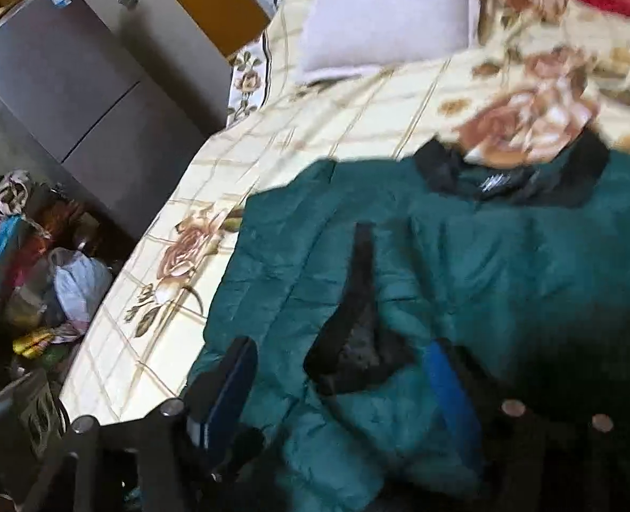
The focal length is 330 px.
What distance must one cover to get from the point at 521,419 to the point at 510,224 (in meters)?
0.12

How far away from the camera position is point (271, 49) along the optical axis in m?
0.76

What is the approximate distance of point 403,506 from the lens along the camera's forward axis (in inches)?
4.79

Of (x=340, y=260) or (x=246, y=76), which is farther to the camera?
(x=246, y=76)

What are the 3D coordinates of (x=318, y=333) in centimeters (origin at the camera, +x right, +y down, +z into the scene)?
(0.2, 4.6, 19.1)

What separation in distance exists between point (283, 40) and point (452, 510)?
942mm

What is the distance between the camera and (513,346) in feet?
0.39

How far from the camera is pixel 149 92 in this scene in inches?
44.58

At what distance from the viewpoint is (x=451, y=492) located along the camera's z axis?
0.11m

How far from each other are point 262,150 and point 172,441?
1.866 ft

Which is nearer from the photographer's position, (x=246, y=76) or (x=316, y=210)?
(x=316, y=210)

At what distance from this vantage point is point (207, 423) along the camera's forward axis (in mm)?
70

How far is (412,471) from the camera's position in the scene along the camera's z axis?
13.0 cm

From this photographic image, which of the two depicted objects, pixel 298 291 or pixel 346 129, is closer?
pixel 298 291

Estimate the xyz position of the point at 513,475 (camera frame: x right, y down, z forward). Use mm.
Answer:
(39, 45, 46)

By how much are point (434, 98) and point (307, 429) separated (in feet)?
1.31

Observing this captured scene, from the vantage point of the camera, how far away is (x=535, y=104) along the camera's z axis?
0.26 metres
